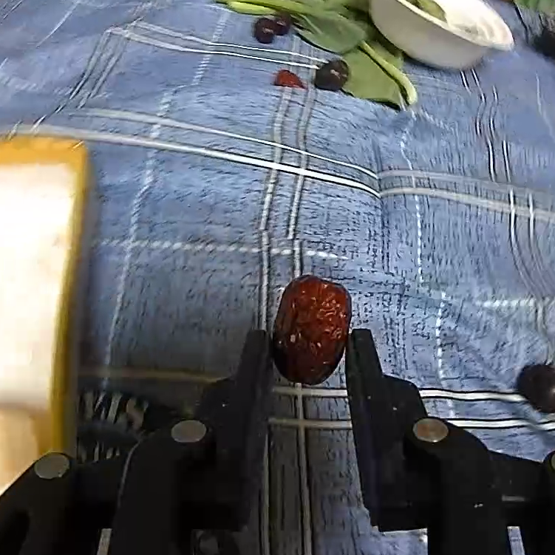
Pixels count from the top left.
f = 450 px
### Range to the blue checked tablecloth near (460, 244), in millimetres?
250 mm.

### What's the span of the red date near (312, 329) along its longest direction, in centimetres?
3 cm.

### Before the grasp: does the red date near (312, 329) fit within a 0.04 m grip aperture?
Yep.

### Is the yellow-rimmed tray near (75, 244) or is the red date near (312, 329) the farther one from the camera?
The yellow-rimmed tray.

